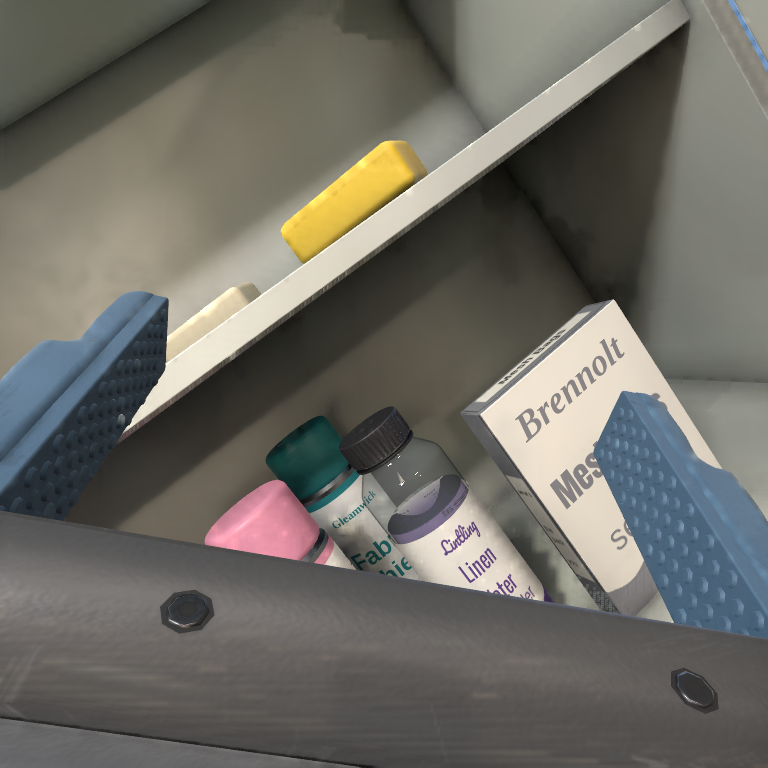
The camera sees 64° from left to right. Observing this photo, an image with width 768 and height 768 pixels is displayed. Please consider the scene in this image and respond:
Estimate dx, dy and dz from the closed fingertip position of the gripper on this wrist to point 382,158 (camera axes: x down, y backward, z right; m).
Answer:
(-0.125, -0.190, -0.003)

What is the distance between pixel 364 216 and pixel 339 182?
24 mm

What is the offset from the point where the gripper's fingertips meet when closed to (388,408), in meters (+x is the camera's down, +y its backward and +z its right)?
(0.016, -0.233, 0.000)

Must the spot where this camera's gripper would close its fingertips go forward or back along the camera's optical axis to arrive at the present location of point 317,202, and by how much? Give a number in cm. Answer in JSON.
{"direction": "forward", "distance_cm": 20.9}

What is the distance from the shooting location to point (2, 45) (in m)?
0.444

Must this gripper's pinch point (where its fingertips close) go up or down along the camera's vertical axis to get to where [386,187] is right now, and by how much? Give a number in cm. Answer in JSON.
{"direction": "up", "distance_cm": 11.0}

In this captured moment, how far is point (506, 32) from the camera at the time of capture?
0.515 m

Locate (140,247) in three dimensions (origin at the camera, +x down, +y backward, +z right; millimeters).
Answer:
(-125, -565, -223)

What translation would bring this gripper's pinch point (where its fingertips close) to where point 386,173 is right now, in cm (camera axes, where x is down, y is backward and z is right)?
(-11.7, -19.3, -0.1)

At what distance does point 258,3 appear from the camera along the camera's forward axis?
1.904 feet

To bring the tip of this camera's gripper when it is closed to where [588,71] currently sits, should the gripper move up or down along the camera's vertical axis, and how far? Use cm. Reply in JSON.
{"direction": "up", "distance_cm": 18.2}

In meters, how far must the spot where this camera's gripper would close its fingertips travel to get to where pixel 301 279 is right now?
0.188

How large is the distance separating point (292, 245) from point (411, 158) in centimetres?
8.8

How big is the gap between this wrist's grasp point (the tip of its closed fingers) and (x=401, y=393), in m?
0.473

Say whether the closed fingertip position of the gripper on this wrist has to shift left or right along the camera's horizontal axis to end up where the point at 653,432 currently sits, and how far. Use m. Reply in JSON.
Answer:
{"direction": "right", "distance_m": 0.057}

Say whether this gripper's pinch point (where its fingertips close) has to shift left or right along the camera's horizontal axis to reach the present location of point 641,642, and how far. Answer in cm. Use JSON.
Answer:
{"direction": "right", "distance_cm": 2.5}

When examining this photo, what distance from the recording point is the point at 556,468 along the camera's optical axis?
0.379 meters

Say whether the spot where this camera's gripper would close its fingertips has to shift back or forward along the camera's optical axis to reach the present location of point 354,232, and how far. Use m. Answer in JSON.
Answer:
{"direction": "forward", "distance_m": 0.179}

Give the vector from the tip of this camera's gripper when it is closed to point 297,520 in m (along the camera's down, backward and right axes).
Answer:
(0.080, -0.203, -0.053)

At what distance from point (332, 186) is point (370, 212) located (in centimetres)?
2.7
